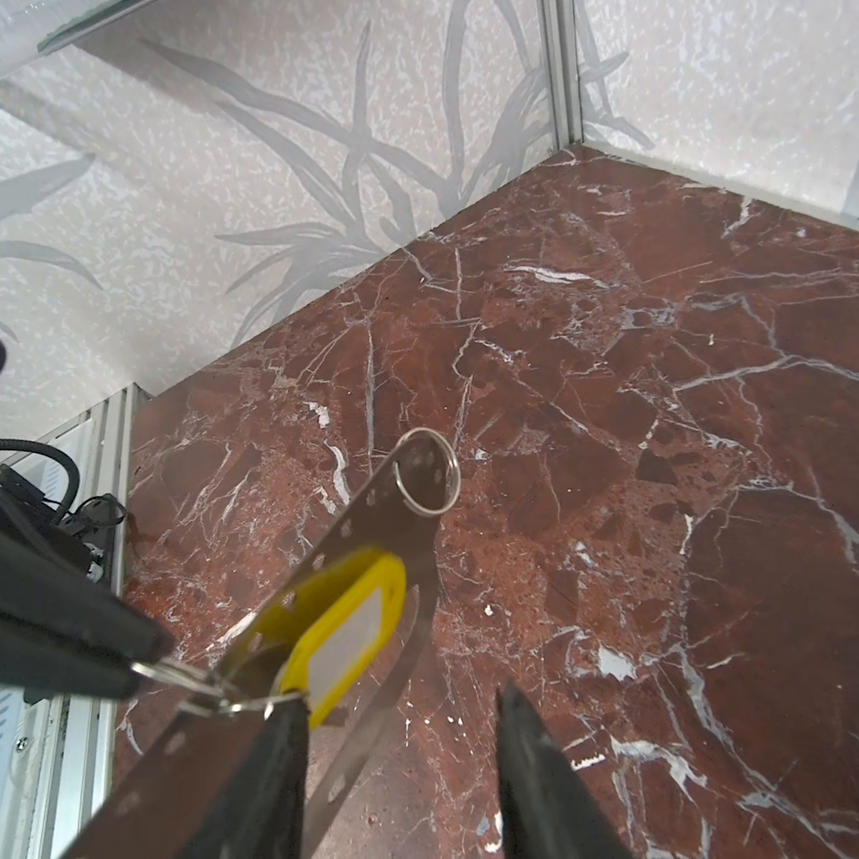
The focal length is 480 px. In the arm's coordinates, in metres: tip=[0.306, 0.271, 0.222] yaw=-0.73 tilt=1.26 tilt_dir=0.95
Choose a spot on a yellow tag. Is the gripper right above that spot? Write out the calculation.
Yellow tag: pixel (330, 678)
Where the gripper would land: (539, 845)
Error right in the picture: about -0.016 m
Error up in the picture: about 0.009 m
Picture right, in the arm's axes = (cos(yaw), sin(yaw)) = (cos(-0.73), sin(-0.73)) = (0.745, -0.667)
Picture up, in the arm's axes = (-sin(yaw), cos(yaw)) = (0.667, 0.745)
Move = error right * picture right + error up * picture up = -0.016 * (0.745, -0.667) + 0.009 * (0.667, 0.745) = (-0.006, 0.017) m
Goal = tip + move = (0.306, 0.271) + (-0.006, 0.017) = (0.300, 0.288) m
Length of the move = sqrt((-0.006)^2 + 0.017^2) = 0.018 m
Lined up (within 0.02 m)? 0.018 < 0.02, so yes
